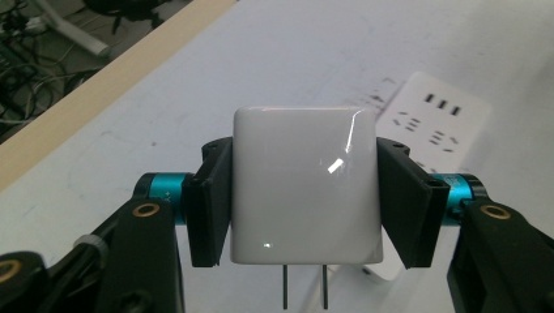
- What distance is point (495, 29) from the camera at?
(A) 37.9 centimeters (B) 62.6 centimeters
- A
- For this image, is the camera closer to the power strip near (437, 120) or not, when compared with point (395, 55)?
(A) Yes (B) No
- A
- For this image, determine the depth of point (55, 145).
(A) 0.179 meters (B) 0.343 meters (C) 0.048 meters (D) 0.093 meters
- B
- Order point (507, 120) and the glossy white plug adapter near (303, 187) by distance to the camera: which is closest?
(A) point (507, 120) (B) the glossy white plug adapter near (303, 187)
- B
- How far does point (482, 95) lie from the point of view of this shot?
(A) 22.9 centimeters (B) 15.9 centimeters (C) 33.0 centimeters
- C
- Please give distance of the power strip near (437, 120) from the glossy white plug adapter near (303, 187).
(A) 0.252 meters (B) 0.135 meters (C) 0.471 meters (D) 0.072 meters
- A
